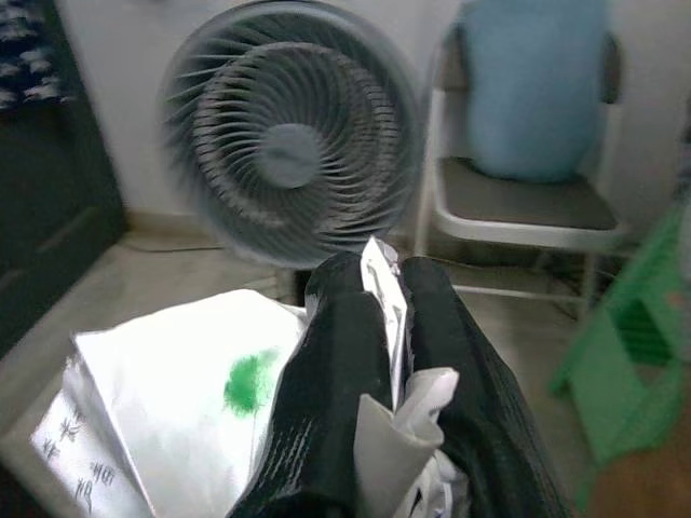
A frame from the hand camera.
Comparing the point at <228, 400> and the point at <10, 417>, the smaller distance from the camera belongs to the point at <228, 400>.
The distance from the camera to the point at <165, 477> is 3 inches.
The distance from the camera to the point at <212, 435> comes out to 3 inches.
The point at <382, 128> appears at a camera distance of 17 inches.
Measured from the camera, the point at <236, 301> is 4 inches away.
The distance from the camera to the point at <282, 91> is 16 inches.
